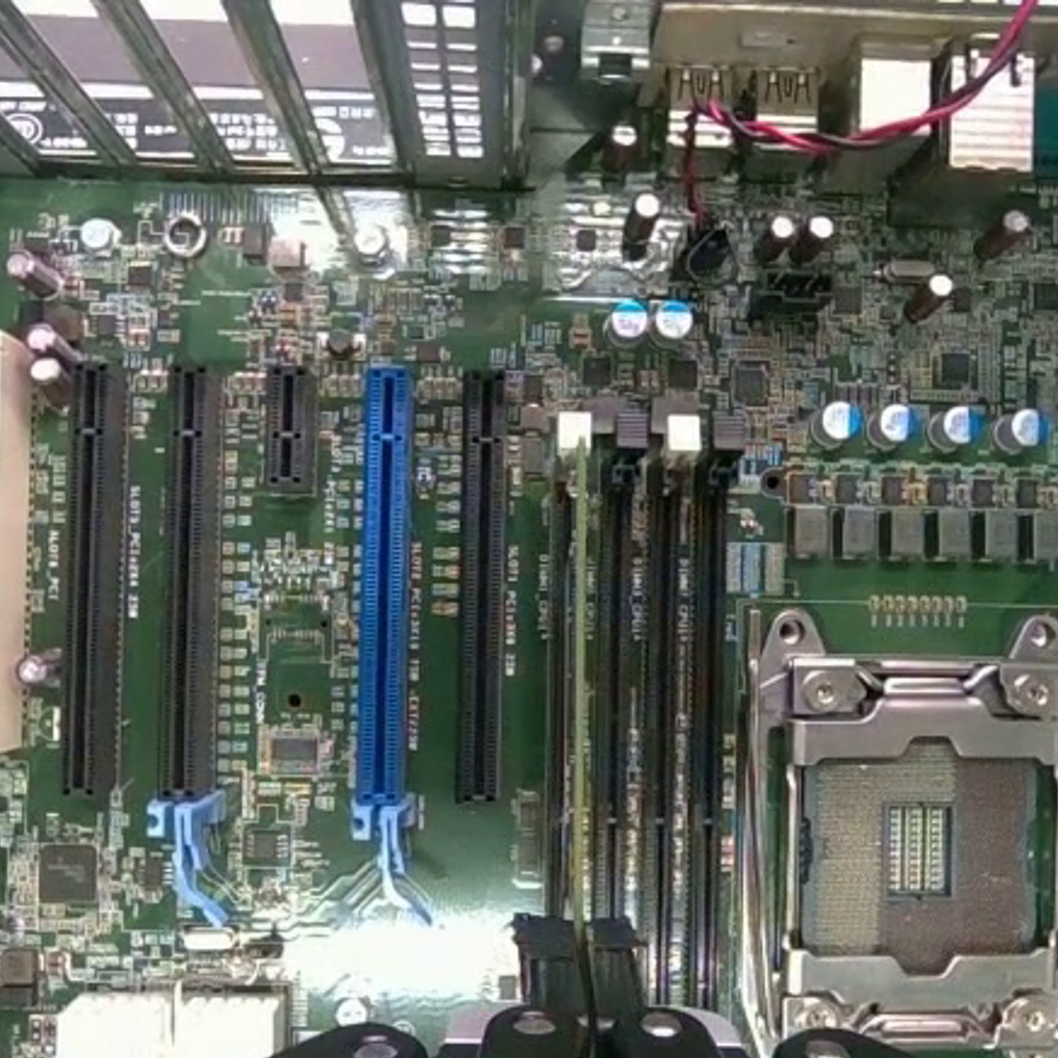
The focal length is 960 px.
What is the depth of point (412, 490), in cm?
20.8
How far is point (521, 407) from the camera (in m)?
0.208
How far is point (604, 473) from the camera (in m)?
0.205
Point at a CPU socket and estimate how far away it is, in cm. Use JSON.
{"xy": [923, 834], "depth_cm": 20.7}
